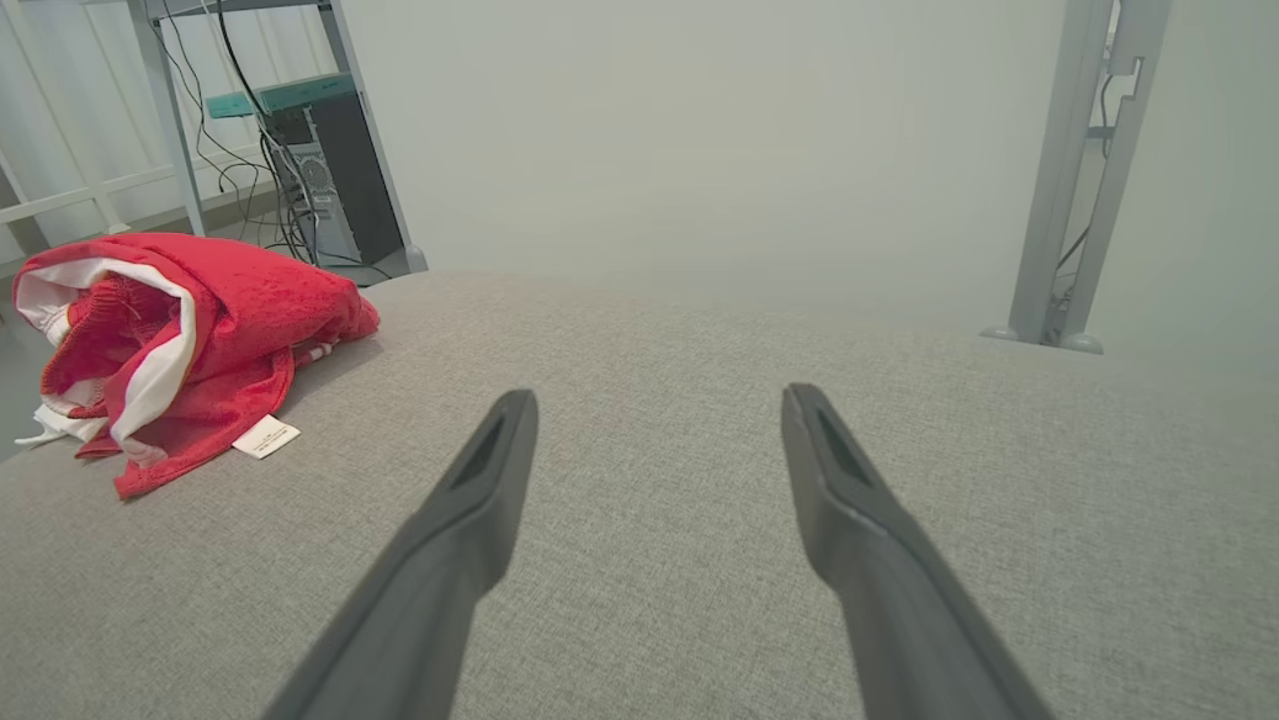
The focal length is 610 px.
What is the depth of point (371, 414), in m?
0.358
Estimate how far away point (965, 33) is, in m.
0.537
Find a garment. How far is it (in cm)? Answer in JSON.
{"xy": [182, 318], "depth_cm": 33.0}
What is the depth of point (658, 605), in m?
0.221
